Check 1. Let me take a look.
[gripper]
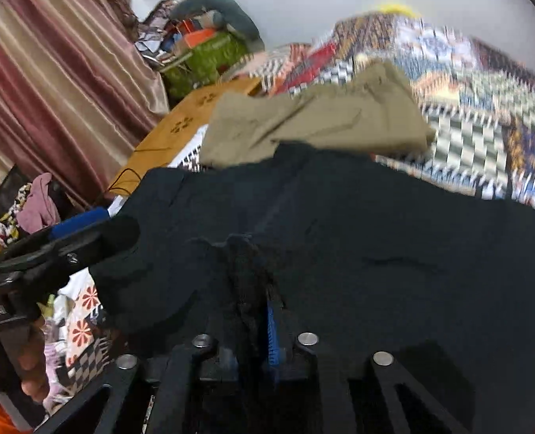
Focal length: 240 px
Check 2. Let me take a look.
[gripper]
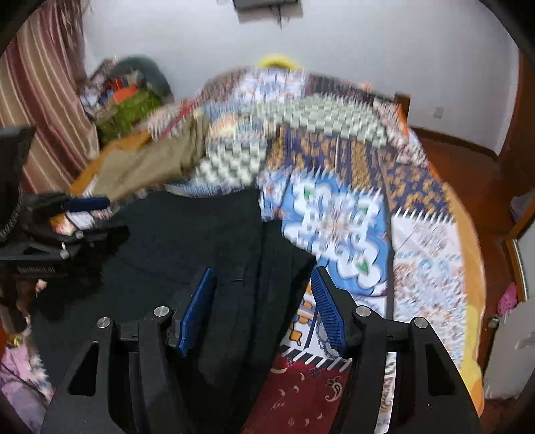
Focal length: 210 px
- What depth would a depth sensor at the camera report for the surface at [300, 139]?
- 270 mm
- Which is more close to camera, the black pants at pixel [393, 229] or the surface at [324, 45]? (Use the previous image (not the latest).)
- the black pants at pixel [393, 229]
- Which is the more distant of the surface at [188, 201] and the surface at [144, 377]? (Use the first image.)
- the surface at [188, 201]
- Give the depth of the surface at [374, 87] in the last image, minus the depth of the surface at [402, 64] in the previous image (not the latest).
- 775 mm
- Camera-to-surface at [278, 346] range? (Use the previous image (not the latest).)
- 72 mm
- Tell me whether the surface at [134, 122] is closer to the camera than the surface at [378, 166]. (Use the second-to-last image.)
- no
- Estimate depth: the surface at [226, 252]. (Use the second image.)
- 127 mm
